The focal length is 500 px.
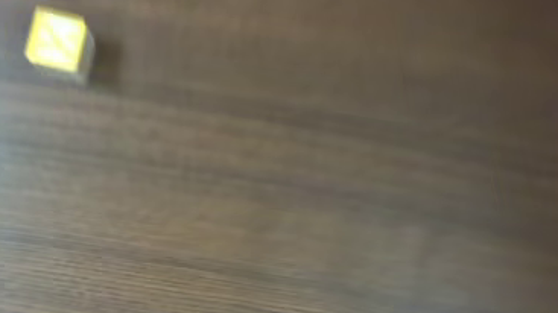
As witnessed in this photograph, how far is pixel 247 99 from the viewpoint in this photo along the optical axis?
0.326 m

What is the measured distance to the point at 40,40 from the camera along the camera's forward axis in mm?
276

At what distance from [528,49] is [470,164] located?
8.8 centimetres

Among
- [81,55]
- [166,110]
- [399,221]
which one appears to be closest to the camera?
[81,55]

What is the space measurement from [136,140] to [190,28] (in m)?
0.082

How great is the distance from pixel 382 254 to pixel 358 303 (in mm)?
35

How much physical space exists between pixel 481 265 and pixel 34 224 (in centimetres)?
29.1

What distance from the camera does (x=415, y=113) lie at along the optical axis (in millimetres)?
347

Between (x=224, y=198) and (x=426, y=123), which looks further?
(x=426, y=123)

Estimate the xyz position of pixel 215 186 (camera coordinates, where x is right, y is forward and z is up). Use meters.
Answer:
(-0.042, 0.316, -0.019)

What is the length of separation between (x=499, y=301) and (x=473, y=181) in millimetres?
80

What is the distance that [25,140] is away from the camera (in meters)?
0.296

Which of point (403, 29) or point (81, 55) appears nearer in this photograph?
point (81, 55)

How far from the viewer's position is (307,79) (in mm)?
335

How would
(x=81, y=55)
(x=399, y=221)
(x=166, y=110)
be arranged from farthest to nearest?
(x=399, y=221) > (x=166, y=110) > (x=81, y=55)

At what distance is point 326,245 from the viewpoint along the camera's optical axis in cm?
32.6

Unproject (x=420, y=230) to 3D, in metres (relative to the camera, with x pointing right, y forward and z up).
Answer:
(0.090, 0.339, -0.049)

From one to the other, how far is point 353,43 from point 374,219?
4.61 inches

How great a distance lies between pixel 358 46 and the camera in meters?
0.344

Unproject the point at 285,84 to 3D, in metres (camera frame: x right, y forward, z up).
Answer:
(0.002, 0.332, 0.047)

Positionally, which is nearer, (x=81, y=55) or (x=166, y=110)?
(x=81, y=55)

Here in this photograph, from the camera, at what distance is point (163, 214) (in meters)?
0.308

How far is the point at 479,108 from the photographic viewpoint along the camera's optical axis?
0.355m
